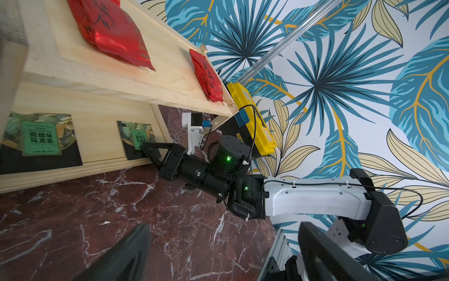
Where is the red tea bag seen at (209, 81) left-right relative to the gripper fingers, and how far?
[1] left 2.6 centimetres
[2] right 2.6 centimetres
Answer:
1
Is the red tea bag seen at (209, 81) still farther away than 10 centimetres along the line the tool tip is pointing?
[1] Yes
[2] No
Answer:
1
In the eye-in-hand camera, how far vertically is the red tea bag seen at (209, 81) from the gripper's approach line?
[1] up 4.8 centimetres
[2] down 4.8 centimetres
Answer:
1
